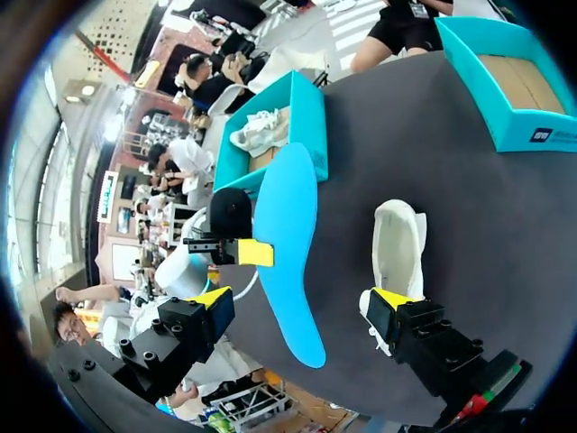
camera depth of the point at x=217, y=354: 0.677 m
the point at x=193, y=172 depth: 1.902 m
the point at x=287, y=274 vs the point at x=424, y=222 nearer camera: the point at x=287, y=274
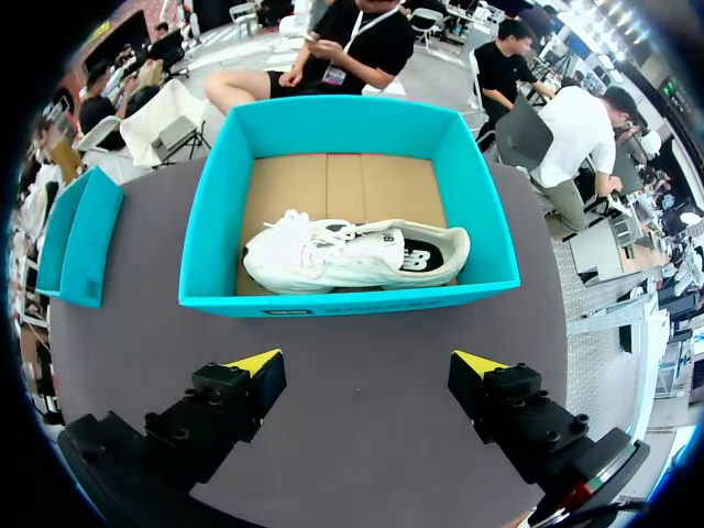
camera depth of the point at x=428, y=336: 0.339 m
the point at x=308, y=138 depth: 0.347 m
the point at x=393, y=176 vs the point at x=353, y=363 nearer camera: the point at x=353, y=363
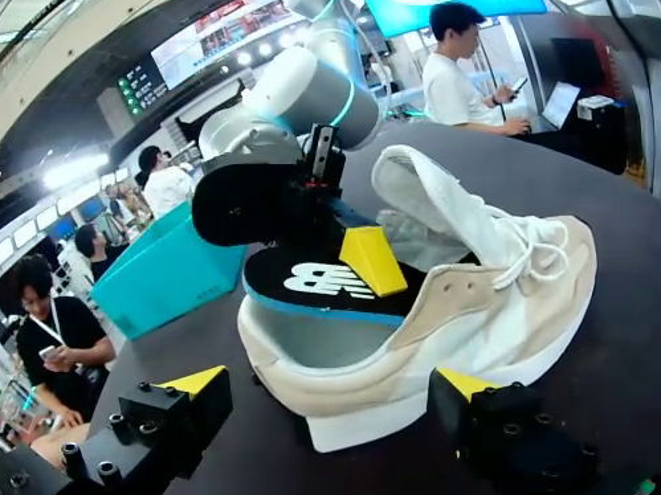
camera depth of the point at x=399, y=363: 0.123 m
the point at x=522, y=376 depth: 0.137 m
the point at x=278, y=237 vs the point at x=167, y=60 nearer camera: the point at x=278, y=237
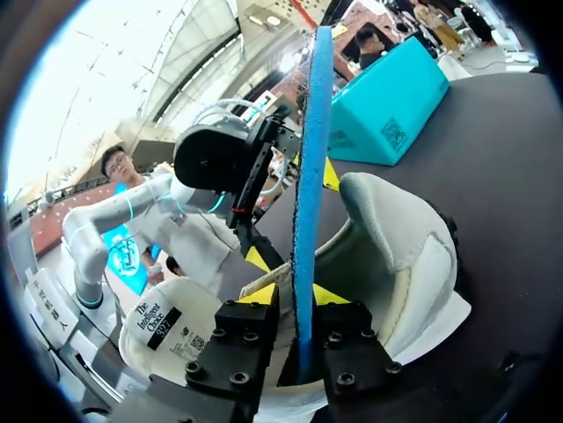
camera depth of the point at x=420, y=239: 0.073 m
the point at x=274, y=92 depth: 5.718 m
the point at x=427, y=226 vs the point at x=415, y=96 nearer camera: the point at x=427, y=226
